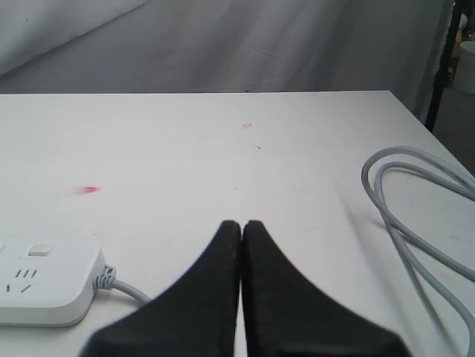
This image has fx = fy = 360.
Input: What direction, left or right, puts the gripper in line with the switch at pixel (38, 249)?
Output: The switch at pixel (38, 249)? left.
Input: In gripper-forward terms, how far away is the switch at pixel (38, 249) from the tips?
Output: Looks like 6.8 in.
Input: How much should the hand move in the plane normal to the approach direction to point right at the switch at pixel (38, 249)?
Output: Move the gripper 6.6 in left and 4.1 in down.
